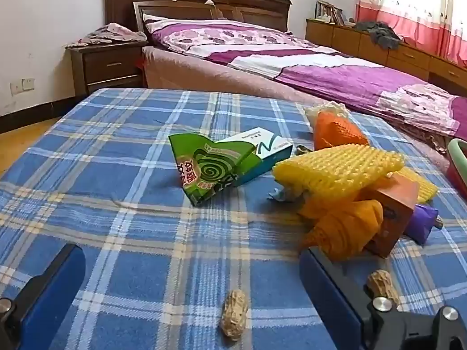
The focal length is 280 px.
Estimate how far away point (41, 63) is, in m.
1.598
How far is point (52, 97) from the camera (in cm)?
176.6
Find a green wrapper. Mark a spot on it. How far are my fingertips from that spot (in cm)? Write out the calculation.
Where the fingertips would meet: pixel (193, 242), depth ≈ 13.1 cm
Green wrapper: pixel (208, 166), depth ≈ 23.4 cm
Forward = object depth − fingertip depth = 23.4 − 13.1 = 10.3 cm
Right of the fingertips ≈ 1.2 cm
Down from the fingertips ≈ -3.8 cm
Total distance = √(forward² + right² + down²) = √(10.3² + 1.2² + (-3.8)²) = 11.0 cm
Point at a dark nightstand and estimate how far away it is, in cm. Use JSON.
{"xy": [98, 65], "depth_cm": 155.6}
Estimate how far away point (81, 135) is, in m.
0.319
